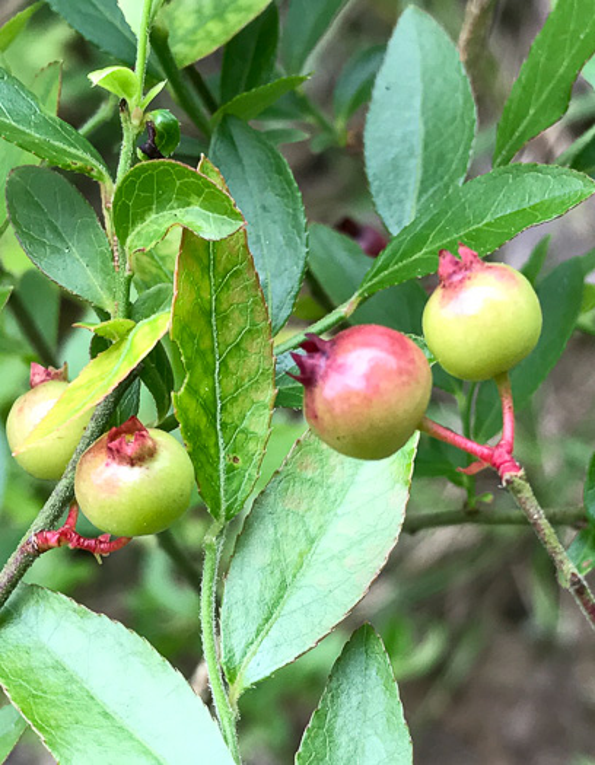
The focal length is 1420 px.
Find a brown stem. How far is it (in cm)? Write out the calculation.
Position in the image: (487, 519)
Edge pixels: (404, 522), (585, 515)
Size in pixels = sqrt((585 - 404)**2 + (522 - 515)**2) = 181 px
Actual size ~ 2.0 cm
Depth = focal length * actual size / size in pixels = 1420 * 2.0 / 181 = 15.7 cm
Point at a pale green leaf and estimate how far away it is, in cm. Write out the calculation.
Position in the image: (309, 554)
Edge pixels: (228, 676), (411, 437)
Size in pixels = sqrt((411 - 228)**2 + (676 - 437)**2) = 301 px
Actual size ~ 2.5 cm
Depth = focal length * actual size / size in pixels = 1420 * 2.5 / 301 = 11.8 cm
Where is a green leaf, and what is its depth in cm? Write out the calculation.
Position in the image: (222, 367)
Edge pixels: (207, 161), (228, 519)
Size in pixels = sqrt((228 - 207)**2 + (519 - 161)**2) = 359 px
Actual size ~ 2.7 cm
Depth = focal length * actual size / size in pixels = 1420 * 2.7 / 359 = 10.7 cm
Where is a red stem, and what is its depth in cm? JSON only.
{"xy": [506, 410], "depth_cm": 10.8}
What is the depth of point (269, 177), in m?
0.13
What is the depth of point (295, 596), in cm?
11.5
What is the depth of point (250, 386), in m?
0.11
